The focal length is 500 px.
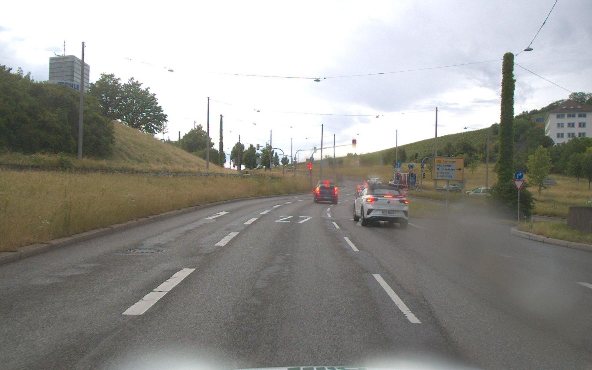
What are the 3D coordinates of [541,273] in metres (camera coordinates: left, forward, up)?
(-4.52, 9.34, -1.63)

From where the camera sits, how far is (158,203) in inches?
726

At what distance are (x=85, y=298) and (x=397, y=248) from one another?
794cm

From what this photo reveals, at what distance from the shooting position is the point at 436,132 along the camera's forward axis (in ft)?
235

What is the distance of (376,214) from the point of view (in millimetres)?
18304

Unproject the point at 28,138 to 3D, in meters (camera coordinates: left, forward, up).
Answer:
(22.00, 40.26, 3.36)

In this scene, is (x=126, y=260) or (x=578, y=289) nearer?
(x=578, y=289)

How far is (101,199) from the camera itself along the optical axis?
44.7 feet

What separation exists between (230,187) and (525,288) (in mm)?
30226

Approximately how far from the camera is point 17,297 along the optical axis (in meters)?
6.39

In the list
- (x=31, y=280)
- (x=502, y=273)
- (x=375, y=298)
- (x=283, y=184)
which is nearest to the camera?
(x=375, y=298)

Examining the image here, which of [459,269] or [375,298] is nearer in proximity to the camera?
[375,298]

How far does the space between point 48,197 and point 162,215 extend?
6613 mm

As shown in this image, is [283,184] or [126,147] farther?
[126,147]

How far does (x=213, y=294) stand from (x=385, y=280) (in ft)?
9.46

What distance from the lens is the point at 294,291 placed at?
7.02 metres

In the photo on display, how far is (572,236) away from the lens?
49.8ft

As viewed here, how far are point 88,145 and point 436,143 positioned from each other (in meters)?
46.3

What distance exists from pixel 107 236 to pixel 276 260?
18.7 feet

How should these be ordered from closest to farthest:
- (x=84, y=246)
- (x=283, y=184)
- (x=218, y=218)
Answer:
(x=84, y=246)
(x=218, y=218)
(x=283, y=184)

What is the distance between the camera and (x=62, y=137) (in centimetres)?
4499

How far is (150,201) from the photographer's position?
17781 millimetres

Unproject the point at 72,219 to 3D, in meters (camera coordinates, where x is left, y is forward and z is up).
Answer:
(5.54, 12.07, -0.87)
